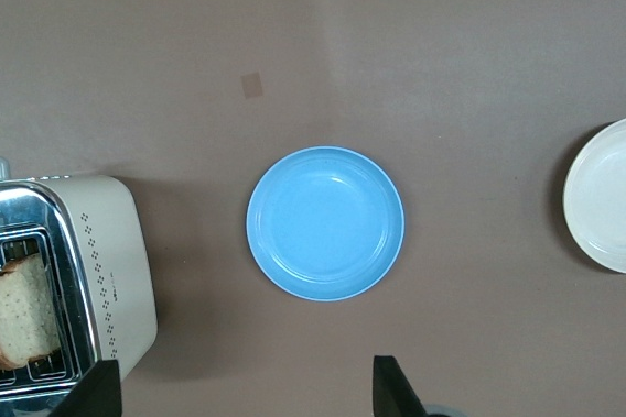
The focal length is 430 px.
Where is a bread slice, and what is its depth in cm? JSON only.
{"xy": [14, 314], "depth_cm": 39.0}
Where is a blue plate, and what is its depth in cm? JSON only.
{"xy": [325, 209], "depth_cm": 55.3}
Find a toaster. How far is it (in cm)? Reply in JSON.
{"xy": [73, 220], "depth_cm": 40.9}
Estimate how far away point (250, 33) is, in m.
0.542
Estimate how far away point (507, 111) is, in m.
0.536
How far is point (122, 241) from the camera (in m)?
0.497
